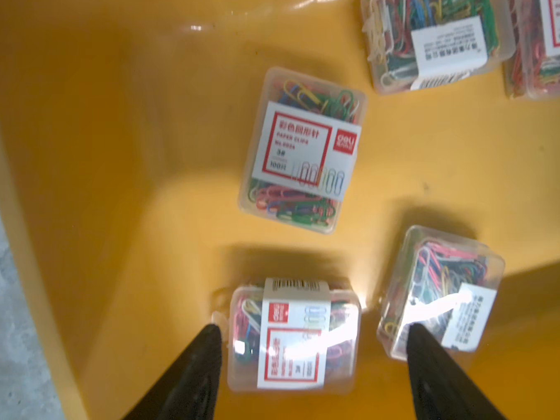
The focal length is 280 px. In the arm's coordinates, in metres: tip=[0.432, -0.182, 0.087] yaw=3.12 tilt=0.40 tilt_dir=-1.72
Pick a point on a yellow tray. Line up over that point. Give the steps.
Yellow tray: pixel (125, 28)
Going straight down, the gripper lands at: (306, 256)
Offset right in the picture ≈ -0.087 m
Offset up in the picture ≈ 0.115 m
Picture right, in the arm's axes = (cos(yaw), sin(yaw)) = (cos(3.12), sin(3.12)) = (-1.000, 0.022)
Picture up, in the arm's axes = (-sin(yaw), cos(yaw)) = (-0.022, -1.000)
Move = offset right * picture right + offset up * picture up = -0.087 * (-1.000, 0.022) + 0.115 * (-0.022, -1.000) = (0.084, -0.117) m
New position = tip + move = (0.432, -0.182) + (0.084, -0.117) = (0.516, -0.299) m
Distance to move = sqrt(0.084^2 + (-0.117)^2) = 0.144 m
Lined up before the move (within 0.02 m)? 0.144 >= 0.02, so no
